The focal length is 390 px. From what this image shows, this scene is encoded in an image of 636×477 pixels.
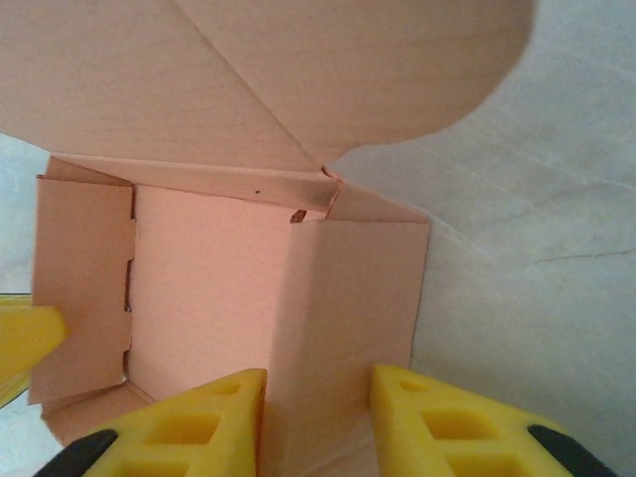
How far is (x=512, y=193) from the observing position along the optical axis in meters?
0.087

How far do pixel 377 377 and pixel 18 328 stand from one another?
0.145m

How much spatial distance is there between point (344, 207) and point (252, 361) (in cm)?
8.2

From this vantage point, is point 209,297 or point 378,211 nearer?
point 378,211

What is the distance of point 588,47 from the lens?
7.8 cm

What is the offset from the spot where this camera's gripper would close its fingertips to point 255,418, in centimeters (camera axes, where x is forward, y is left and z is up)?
(-1.6, 1.3, 0.0)

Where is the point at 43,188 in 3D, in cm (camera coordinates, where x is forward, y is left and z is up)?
(16.0, 11.1, 2.1)

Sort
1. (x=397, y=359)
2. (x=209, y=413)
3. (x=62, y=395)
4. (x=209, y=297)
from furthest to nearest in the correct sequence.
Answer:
(x=62, y=395), (x=209, y=297), (x=397, y=359), (x=209, y=413)

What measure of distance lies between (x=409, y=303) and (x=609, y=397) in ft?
0.141

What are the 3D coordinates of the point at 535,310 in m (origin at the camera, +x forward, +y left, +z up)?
(0.085, -0.048, -0.015)

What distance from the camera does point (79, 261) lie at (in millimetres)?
173

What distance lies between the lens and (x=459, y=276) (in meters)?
0.095

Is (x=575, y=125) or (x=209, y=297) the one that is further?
(x=209, y=297)

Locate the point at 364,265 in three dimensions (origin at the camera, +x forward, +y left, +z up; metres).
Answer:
(0.081, -0.011, -0.005)

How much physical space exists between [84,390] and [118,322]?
0.033m

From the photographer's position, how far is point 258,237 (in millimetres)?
130

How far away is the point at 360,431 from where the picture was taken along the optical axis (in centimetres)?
9.1

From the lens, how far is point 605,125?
3.02 inches

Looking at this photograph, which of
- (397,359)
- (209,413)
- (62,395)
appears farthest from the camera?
(62,395)

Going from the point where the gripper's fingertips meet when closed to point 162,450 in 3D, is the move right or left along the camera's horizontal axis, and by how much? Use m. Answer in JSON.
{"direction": "left", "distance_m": 0.025}

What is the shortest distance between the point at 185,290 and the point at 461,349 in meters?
0.111

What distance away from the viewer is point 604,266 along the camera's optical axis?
3.03 inches

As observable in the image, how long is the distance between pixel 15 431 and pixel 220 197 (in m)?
0.324

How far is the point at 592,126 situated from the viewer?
3.07 inches

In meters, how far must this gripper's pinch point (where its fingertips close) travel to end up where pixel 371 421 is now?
0.015

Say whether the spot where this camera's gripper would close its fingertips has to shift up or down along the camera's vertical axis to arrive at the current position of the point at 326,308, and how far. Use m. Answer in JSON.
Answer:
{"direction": "up", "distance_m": 0.022}

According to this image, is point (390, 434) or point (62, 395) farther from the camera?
point (62, 395)
